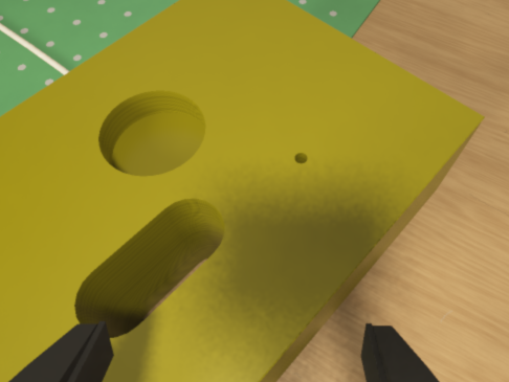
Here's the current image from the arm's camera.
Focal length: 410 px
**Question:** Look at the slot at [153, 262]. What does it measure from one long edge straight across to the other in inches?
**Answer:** 1

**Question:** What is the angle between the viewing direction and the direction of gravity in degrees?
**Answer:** 29

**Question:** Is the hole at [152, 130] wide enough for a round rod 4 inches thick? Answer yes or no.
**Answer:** no

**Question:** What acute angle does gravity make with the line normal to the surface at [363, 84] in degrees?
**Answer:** 0

